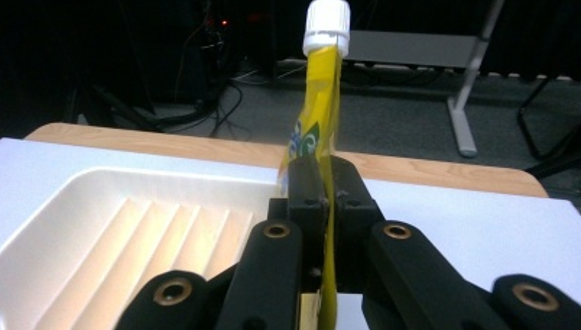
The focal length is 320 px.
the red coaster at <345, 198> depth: Not in frame
